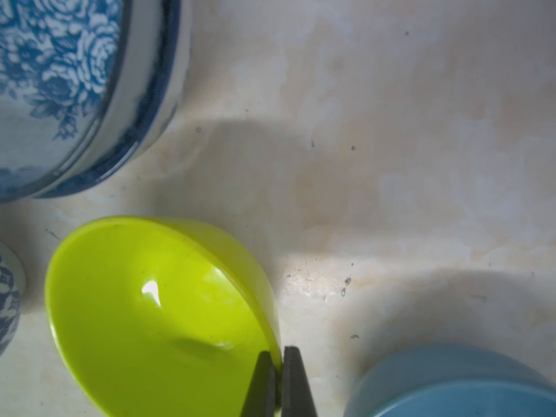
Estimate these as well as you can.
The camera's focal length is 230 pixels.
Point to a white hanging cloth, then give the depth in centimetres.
I'd need a view that shows the white hanging cloth, and this one doesn't.
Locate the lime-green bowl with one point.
x=156, y=318
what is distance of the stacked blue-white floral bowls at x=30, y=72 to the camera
9.9 centimeters
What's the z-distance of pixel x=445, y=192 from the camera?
11.7 centimeters
